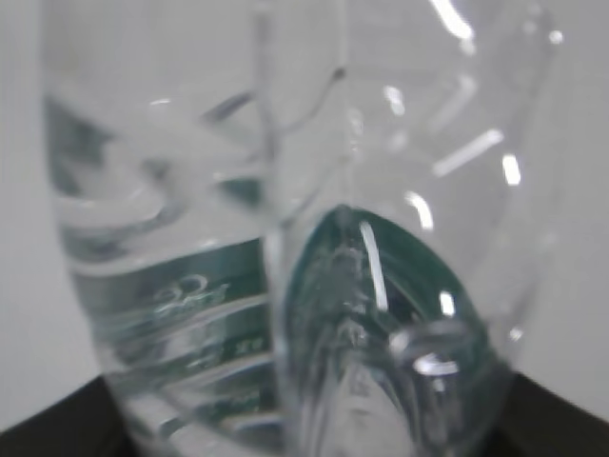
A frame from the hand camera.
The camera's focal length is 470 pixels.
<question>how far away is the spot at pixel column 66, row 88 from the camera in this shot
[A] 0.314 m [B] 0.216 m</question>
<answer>A</answer>
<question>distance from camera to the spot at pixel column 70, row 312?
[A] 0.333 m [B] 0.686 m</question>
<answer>A</answer>
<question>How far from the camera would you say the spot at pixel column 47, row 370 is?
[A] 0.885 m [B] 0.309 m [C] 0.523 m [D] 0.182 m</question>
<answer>B</answer>
